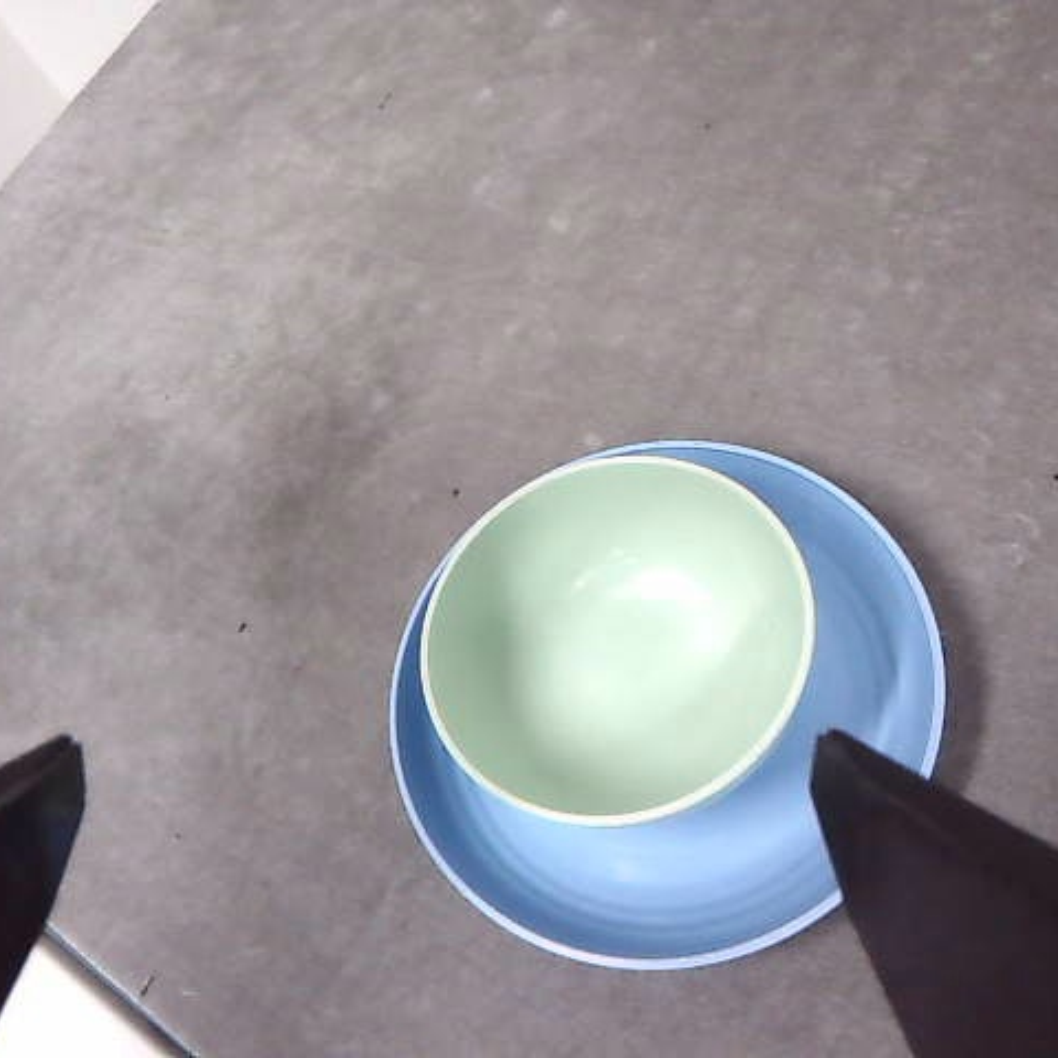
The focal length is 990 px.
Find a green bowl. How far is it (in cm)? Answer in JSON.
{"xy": [618, 640], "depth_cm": 39.2}
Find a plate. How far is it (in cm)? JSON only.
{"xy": [702, 887], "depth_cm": 33.3}
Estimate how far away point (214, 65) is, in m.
0.763
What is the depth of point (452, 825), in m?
0.368
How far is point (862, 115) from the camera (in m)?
0.482
